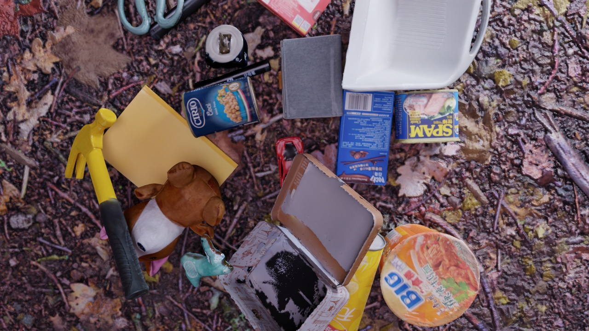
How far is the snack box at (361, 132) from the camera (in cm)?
70.7
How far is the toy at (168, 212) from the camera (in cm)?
67.3
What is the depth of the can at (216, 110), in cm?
67.8
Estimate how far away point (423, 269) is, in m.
0.635
